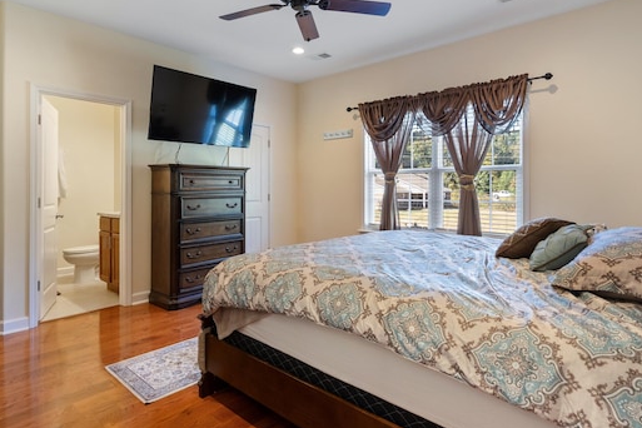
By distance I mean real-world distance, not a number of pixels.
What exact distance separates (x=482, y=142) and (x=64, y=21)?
13.5ft

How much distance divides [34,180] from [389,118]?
3.59 m

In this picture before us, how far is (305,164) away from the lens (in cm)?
535

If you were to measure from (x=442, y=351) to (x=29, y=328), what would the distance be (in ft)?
11.7

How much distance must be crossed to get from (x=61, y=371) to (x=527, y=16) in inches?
183

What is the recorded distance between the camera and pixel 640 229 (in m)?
1.62

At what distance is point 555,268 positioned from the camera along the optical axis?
187cm

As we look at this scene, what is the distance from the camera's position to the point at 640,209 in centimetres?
293

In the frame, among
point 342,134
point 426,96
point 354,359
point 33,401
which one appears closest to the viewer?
point 354,359

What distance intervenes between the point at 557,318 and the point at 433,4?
279cm

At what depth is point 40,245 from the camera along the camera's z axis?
326 cm

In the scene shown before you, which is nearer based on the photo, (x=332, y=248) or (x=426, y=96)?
(x=332, y=248)

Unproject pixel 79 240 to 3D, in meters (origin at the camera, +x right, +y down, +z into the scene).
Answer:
(-3.37, 0.37, 5.03)

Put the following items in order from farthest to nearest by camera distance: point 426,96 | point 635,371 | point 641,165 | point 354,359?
1. point 426,96
2. point 641,165
3. point 354,359
4. point 635,371

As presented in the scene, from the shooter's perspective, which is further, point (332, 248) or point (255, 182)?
point (255, 182)

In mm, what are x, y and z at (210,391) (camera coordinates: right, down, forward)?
(-657, 1050, 2200)

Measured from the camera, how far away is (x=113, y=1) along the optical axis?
9.71ft

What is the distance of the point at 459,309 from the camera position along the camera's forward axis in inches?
50.8

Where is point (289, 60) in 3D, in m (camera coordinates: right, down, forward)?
(-0.38, -1.88, 4.38)

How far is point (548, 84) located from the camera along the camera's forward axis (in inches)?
129

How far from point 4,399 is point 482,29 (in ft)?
15.3

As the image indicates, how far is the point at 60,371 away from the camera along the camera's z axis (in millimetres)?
2441
